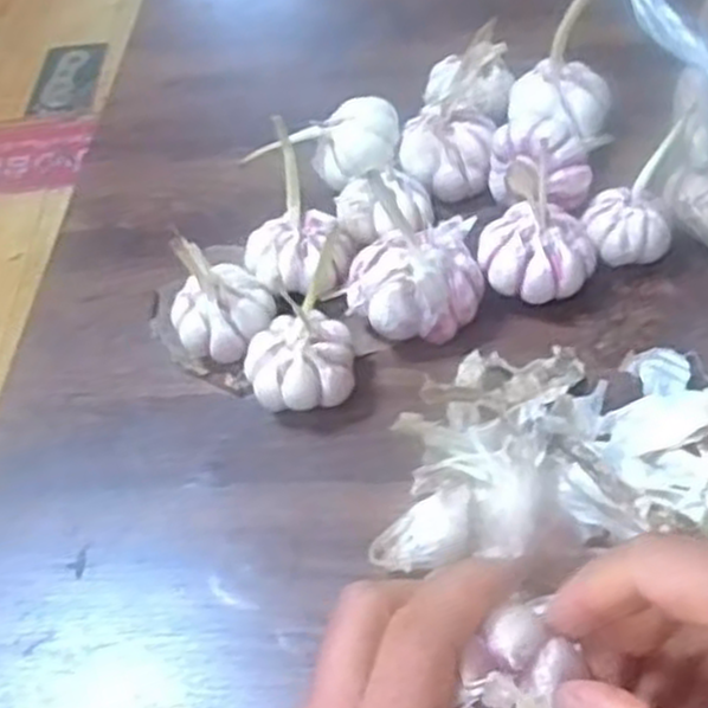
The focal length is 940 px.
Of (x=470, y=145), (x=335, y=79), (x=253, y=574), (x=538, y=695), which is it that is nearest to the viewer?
(x=538, y=695)

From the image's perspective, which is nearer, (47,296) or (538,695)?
(538,695)

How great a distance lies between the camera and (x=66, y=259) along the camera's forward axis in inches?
21.81

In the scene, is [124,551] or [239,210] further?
[239,210]

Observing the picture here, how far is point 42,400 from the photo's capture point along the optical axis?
48.7cm

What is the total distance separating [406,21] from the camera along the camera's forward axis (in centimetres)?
65.8

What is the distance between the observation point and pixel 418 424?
403mm

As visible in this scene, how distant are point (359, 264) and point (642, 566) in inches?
10.39

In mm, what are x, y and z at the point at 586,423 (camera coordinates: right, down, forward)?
(106, 32, 422)

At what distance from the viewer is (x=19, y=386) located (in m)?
0.495

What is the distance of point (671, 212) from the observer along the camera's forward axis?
0.472 meters

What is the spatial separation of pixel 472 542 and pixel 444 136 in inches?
9.38

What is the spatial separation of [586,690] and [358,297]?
0.265m

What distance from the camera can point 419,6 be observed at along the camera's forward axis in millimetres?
665

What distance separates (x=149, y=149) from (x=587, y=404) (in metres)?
0.331

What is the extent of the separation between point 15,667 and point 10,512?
7.8 cm

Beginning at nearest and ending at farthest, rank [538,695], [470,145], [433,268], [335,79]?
[538,695] → [433,268] → [470,145] → [335,79]

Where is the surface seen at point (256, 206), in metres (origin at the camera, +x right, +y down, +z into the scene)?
(-0.055, -0.084, 0.550)

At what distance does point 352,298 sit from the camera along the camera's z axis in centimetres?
46.8

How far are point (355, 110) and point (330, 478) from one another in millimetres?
219

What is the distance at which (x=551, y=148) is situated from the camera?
481 millimetres

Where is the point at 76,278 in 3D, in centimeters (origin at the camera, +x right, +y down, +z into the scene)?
(-15.5, -4.1, 54.1)
